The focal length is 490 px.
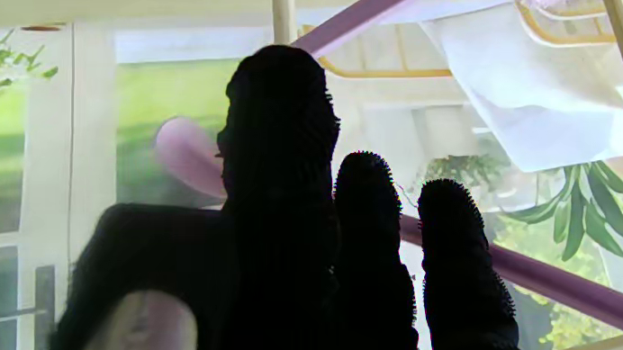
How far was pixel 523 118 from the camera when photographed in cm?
58.1

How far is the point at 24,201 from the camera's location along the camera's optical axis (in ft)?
1.708

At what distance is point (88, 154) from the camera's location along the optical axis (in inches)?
21.13

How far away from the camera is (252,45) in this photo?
0.582m

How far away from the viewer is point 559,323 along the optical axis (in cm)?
51.0

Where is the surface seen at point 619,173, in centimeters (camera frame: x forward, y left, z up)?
(57.3, -39.0, 0.1)

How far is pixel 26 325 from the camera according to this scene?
48.9cm

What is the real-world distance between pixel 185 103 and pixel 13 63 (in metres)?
0.173

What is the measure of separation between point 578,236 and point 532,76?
0.211 m

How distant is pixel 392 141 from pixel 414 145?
0.027 m

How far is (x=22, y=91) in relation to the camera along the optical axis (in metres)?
0.548

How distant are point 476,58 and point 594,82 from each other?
165mm

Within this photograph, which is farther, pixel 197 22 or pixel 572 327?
pixel 197 22

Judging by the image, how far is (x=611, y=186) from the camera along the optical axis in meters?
0.566

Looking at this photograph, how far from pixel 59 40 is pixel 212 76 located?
0.526ft

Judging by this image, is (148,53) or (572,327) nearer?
(572,327)

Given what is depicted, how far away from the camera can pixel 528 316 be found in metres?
0.510

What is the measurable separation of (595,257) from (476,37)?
30.9 centimetres

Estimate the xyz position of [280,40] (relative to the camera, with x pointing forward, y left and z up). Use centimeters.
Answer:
(32.9, 2.0, 9.0)

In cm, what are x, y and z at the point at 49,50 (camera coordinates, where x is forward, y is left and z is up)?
(55.8, 27.3, 13.3)
